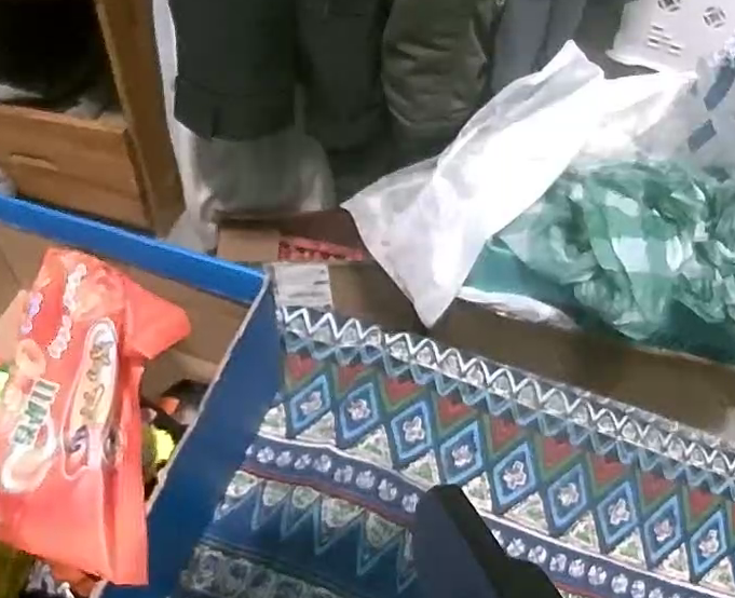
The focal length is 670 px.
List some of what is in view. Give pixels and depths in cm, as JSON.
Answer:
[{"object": "cloth", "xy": [550, 487], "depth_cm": 38.9}, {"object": "orange-red bag", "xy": [75, 422], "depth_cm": 26.2}]

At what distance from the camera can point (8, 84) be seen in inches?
36.74

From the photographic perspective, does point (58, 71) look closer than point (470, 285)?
No

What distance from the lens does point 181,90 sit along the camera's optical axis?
60.0cm

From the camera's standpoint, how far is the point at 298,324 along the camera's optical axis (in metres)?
0.44

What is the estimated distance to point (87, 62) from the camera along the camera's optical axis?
3.571ft

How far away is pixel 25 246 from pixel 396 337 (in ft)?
0.83

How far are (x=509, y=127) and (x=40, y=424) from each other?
0.41m

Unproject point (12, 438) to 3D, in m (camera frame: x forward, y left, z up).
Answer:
(0.251, 0.150, -0.061)

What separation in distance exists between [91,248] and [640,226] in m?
0.38

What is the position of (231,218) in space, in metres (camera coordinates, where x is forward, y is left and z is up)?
(0.859, 0.177, 0.106)

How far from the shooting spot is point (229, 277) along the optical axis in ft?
1.12

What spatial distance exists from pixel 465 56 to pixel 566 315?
0.711ft

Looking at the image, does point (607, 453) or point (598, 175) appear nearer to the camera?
point (607, 453)

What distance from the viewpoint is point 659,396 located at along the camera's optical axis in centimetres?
56.8

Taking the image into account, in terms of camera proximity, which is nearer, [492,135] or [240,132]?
[492,135]

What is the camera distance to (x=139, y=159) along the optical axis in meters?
0.86

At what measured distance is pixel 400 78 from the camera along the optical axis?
0.52 metres
